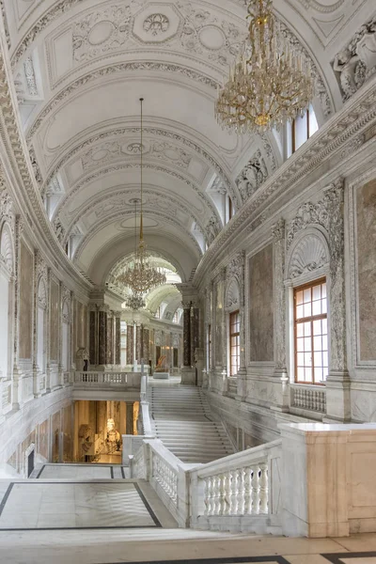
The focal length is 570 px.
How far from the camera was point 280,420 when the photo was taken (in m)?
12.2

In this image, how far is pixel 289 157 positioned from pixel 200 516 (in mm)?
7292

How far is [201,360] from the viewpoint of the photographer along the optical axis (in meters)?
26.4

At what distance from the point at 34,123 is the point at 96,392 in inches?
553

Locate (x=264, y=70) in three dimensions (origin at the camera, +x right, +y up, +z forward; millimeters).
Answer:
(934, 2583, 6922)

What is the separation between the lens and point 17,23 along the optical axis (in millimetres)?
9844

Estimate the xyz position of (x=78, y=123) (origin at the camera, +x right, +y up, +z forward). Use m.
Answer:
(-3.07, 4.44, 15.94)

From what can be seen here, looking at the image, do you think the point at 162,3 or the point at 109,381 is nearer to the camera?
the point at 162,3

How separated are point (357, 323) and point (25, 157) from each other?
7.41 m

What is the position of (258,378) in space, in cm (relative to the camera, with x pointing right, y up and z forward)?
(181, -246, 1450)

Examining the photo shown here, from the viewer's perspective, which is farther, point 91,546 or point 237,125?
point 237,125

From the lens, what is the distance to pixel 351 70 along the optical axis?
31.8ft

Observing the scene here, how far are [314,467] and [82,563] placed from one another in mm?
1952

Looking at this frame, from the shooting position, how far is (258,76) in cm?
693

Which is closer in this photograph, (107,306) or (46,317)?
(46,317)

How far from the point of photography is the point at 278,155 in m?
13.2

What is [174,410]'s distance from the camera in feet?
66.2

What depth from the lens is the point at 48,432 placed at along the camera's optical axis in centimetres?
1894

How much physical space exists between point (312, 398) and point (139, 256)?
11860 millimetres

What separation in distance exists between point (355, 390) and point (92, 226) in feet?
61.3

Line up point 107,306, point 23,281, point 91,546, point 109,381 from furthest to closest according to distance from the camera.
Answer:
point 107,306 > point 109,381 > point 23,281 > point 91,546

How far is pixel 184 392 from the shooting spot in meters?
22.4

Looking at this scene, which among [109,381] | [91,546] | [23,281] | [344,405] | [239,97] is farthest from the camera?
[109,381]
